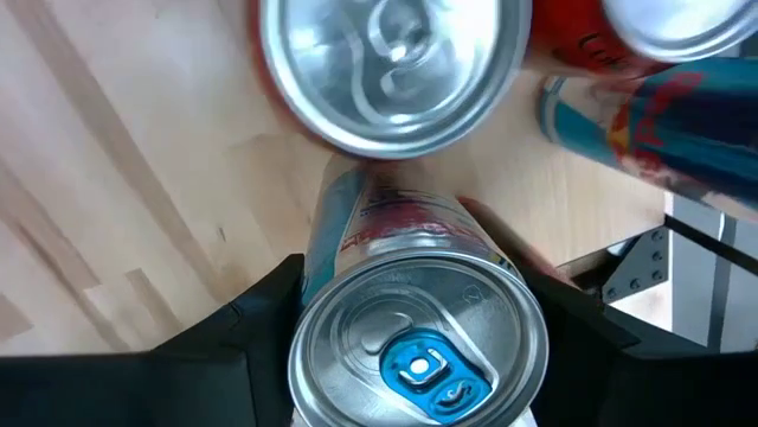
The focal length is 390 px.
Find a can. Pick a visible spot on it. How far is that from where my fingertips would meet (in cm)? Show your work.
Where the fingertips would meet: at (414, 276), depth ≈ 10.9 cm
Can: at (419, 351), depth ≈ 7.3 cm
Ahead = object depth - fingertip depth = 7.3 - 10.9 = -3.6 cm
Right of the fingertips ≈ -0.2 cm
Down from the fingertips ≈ 0.8 cm
Distance = sqrt(ahead^2 + right^2 + down^2) = sqrt((-3.6)^2 + (-0.2)^2 + 0.8^2) = 3.7 cm
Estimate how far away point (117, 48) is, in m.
0.213
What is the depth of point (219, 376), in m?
0.054
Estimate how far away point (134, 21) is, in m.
0.210
